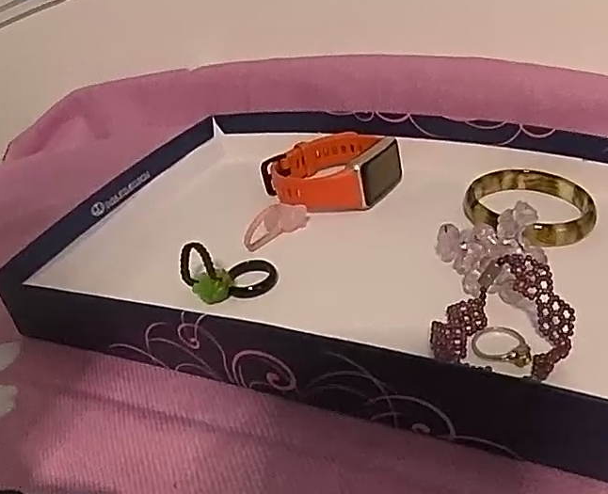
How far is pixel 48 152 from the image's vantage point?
51.3 cm

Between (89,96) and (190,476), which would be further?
(89,96)

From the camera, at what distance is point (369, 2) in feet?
1.260

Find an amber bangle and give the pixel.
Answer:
[567,232]

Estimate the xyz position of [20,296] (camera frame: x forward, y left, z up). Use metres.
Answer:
(0.223, 0.119, -0.015)

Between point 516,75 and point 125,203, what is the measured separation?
0.248m

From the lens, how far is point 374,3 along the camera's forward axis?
38.3 centimetres

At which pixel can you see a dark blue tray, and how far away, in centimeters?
(473, 429), 14.7 centimeters

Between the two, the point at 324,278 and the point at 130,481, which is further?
the point at 324,278

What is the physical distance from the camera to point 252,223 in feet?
0.937

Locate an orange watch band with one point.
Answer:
[332,170]

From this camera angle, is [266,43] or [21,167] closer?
[266,43]

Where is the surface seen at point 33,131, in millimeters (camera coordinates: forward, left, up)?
(558, 276, 139)

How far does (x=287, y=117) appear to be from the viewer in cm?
34.4

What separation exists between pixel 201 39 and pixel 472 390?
0.406 meters

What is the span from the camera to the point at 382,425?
0.164m

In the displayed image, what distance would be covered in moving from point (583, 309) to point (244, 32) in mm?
344

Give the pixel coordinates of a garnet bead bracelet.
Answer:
[516,311]

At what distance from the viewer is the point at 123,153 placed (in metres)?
0.438

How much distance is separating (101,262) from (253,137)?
5.16 inches

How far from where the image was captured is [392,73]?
0.383 metres
